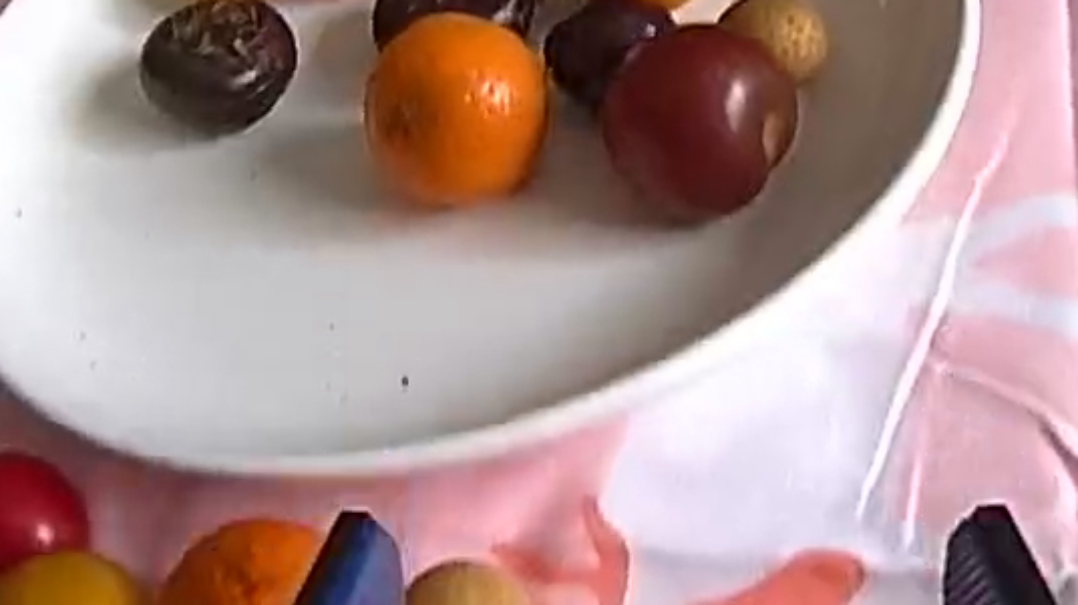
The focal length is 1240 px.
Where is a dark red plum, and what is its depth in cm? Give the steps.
Pixel: (698, 123)
Edges: (633, 186), (767, 52)
Size in the image = √((767 − 633)² + (186 − 52)²) = 190 px
Real size ≈ 3.8 cm
Distance from the camera = focal length × real size / size in the image = 1240 × 3.8 / 190 = 24.8 cm
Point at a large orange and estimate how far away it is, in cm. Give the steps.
Pixel: (453, 109)
Edges: (457, 13), (457, 210)
Size in the image = 210 − 13 = 197 px
Real size ≈ 4.2 cm
Distance from the camera = focal length × real size / size in the image = 1240 × 4.2 / 197 = 26.4 cm
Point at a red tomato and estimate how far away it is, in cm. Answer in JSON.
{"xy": [21, 515], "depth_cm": 21.3}
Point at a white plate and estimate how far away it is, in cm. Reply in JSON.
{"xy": [137, 302], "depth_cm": 26.6}
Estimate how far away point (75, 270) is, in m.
0.270
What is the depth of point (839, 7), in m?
0.295
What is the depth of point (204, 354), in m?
0.255
